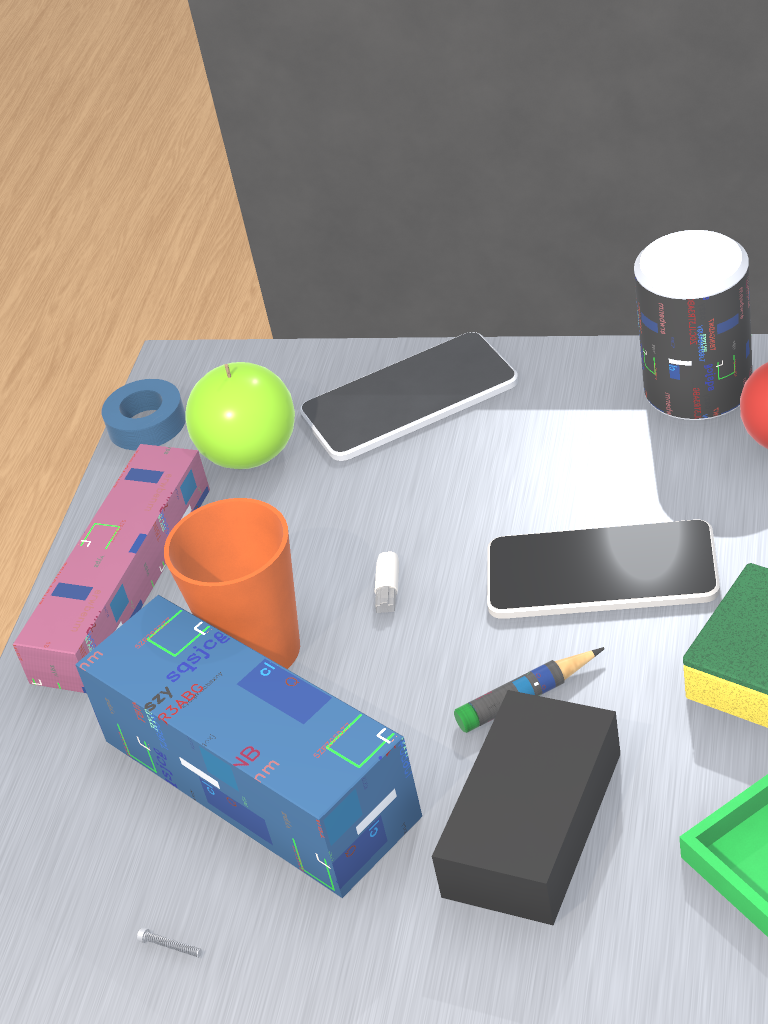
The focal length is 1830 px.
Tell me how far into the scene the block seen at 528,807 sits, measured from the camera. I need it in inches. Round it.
~38in.

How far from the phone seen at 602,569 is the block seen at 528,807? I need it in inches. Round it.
~8in.

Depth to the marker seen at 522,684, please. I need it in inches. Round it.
~42in.

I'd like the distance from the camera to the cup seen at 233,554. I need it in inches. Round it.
~45in.

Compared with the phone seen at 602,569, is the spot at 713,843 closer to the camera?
Yes.

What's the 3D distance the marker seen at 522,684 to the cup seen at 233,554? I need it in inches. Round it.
~8in.

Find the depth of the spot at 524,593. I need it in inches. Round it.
~45in.

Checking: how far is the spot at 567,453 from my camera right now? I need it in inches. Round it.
~49in.

